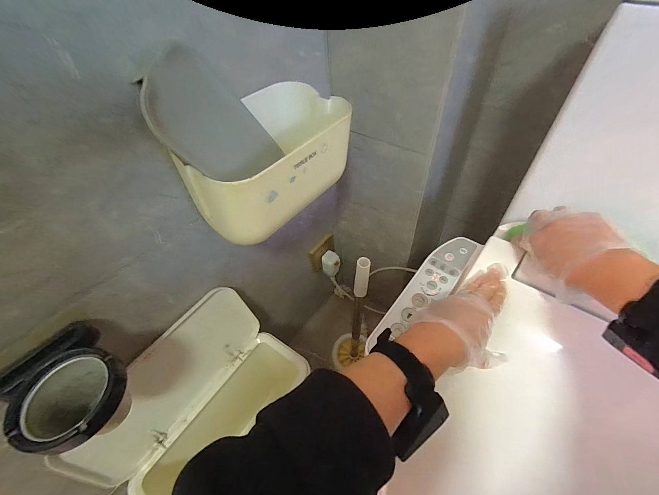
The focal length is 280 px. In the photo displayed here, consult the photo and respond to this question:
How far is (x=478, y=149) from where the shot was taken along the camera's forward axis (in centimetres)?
64.1

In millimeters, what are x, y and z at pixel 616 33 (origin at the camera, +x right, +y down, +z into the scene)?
(295, -220, 293)

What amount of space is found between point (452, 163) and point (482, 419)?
1.776 feet

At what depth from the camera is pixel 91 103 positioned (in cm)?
27.3

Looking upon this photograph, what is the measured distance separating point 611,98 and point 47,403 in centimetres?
71.5

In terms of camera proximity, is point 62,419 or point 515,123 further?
point 515,123

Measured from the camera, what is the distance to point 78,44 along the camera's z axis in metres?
0.245

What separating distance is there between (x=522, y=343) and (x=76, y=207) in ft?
1.768

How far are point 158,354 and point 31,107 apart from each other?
352mm

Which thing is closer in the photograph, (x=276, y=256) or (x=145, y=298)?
(x=145, y=298)

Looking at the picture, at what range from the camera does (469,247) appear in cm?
47.2

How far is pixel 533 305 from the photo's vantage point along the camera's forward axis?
0.368 m

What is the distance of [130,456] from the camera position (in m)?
0.453

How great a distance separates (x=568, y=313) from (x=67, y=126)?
0.582 m

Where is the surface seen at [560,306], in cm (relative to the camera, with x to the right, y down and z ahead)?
(29.1, 7.4, 35.8)

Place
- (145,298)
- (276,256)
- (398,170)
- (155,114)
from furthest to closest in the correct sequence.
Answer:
(276,256)
(398,170)
(145,298)
(155,114)

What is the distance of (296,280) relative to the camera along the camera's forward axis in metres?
0.745

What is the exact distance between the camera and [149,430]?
470 mm

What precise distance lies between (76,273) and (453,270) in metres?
0.499

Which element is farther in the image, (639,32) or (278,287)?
(278,287)

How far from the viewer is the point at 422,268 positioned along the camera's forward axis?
0.469 meters

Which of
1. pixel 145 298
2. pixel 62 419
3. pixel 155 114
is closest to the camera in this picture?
pixel 155 114

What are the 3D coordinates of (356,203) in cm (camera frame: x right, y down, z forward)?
(6.3, -10.4, 66.9)
